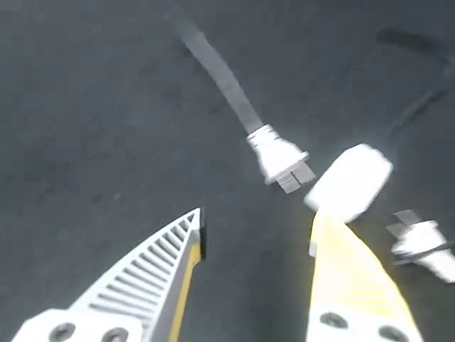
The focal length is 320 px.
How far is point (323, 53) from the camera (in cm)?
28.5
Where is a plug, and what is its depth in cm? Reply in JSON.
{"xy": [281, 159], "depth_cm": 22.2}
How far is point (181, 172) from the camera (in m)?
0.224
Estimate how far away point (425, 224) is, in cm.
21.2
